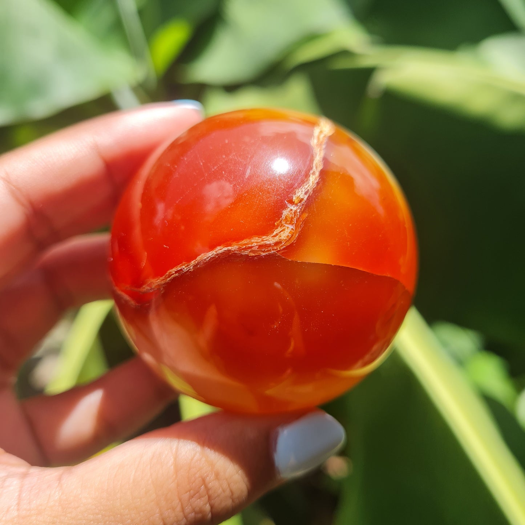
I'd like to know the width of the carnelian sphere near column 263, row 260. Give it in m.
0.058 meters
For this image, determine the depth of the carnelian sphere near column 263, row 260. Give it in m.
0.130 meters
